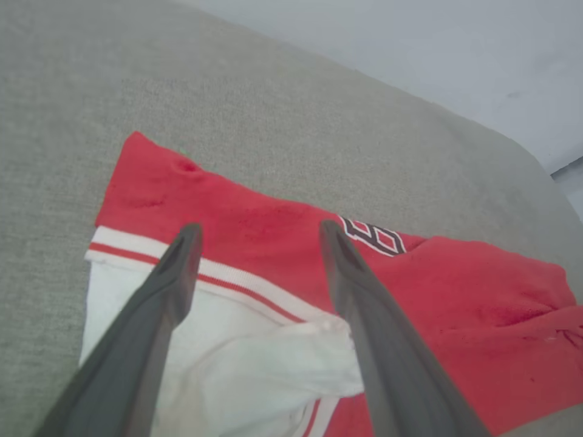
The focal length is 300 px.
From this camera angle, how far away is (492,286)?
0.270m

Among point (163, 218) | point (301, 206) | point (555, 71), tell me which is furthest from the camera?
point (555, 71)

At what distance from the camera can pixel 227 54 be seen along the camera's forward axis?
0.955 ft

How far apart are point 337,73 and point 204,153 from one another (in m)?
0.249

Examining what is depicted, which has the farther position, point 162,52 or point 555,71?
point 555,71

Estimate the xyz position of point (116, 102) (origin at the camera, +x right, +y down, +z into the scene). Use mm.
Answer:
(-125, -83, 201)

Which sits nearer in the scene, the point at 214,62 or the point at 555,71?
the point at 214,62

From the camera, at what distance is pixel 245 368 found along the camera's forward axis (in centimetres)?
13.7

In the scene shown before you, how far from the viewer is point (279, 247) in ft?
0.617

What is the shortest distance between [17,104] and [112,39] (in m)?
0.105

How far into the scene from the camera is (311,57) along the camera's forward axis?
1.208 feet

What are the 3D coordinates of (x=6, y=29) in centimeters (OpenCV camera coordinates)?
(-21.0, -14.0, 19.4)

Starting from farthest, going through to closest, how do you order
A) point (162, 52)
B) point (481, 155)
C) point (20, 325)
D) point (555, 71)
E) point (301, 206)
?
point (555, 71)
point (481, 155)
point (162, 52)
point (301, 206)
point (20, 325)

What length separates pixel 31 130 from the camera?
0.164 m

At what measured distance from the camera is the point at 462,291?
25.1 centimetres

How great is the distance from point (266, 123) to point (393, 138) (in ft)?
0.520

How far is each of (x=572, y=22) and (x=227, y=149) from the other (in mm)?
805

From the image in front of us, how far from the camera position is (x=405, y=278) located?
0.748 feet

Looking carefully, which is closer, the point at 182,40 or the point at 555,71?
the point at 182,40

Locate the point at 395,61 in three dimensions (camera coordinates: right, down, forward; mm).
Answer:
(217, -331, 623)

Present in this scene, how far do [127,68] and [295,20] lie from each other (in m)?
0.411

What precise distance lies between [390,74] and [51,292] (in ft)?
2.303

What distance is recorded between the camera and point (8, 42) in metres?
0.189
